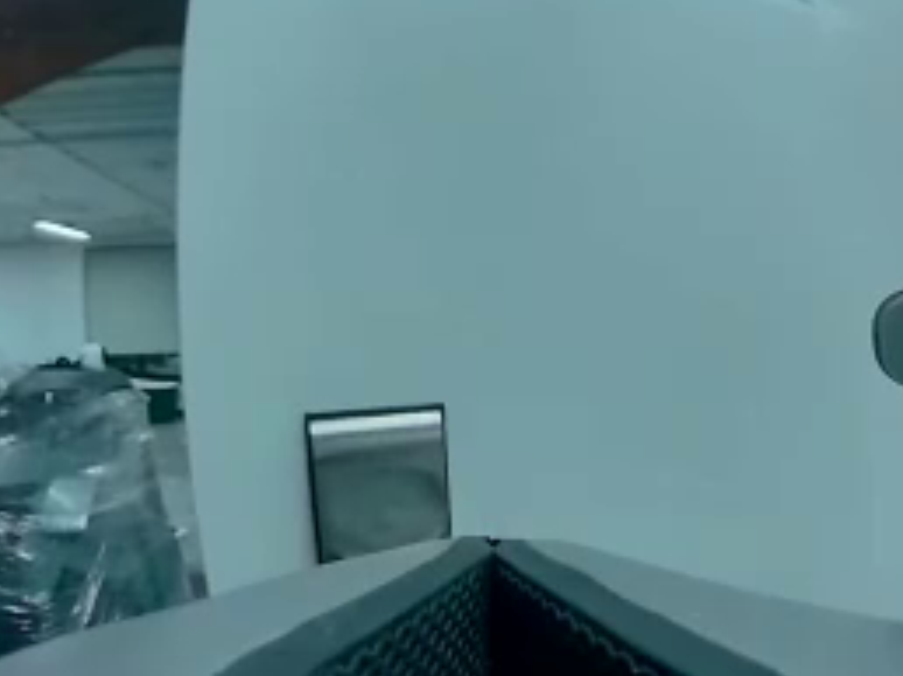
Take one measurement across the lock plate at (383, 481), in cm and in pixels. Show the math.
Real size ≈ 6.8 cm
Opposite edges: (308, 489), (447, 476)
Size in pixels = √((447 − 308)² + (489 − 476)²) = 140 px
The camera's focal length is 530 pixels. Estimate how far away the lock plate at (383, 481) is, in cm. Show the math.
Depth = focal length × real size / size in pixels = 530 × 6.8 / 140 = 25.7 cm
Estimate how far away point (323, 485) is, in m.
0.236
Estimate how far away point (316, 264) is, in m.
0.246
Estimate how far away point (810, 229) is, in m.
0.342
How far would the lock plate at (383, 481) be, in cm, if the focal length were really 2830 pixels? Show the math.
Depth = focal length × real size / size in pixels = 2830 × 6.8 / 140 = 137.5 cm
